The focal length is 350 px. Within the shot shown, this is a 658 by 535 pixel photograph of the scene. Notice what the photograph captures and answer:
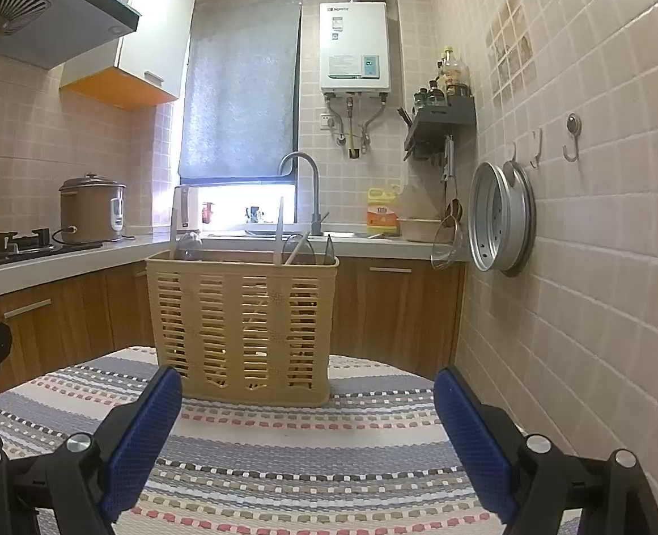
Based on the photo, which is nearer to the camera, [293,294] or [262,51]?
[293,294]

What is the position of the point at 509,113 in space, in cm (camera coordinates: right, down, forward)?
(44.4, -38.0, 71.5)

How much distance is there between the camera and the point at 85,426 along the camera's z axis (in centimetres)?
24.3

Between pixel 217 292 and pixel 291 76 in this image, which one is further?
pixel 291 76

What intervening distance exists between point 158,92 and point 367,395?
1.615 metres

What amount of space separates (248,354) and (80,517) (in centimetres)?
28.7

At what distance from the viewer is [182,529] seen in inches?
6.43

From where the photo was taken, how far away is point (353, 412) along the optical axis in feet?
1.069

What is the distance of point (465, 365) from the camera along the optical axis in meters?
1.072

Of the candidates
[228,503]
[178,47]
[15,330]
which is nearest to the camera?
[228,503]

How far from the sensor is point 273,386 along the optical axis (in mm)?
328

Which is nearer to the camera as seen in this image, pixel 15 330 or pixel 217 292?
pixel 217 292

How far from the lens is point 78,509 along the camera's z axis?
40 millimetres

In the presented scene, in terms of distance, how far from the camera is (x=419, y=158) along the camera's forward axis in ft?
4.640

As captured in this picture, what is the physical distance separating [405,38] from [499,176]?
1.230m

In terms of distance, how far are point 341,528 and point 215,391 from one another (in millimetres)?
196

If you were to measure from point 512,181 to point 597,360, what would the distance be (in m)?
0.408

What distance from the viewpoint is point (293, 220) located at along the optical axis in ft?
5.891

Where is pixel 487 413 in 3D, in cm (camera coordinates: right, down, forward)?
(4.2, 3.8, 8.0)

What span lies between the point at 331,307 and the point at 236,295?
8.8 cm

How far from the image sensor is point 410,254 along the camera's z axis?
1.163m

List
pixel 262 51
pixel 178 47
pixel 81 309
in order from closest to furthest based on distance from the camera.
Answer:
pixel 81 309 < pixel 178 47 < pixel 262 51

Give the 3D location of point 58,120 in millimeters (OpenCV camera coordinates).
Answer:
(-1151, -654, 1071)
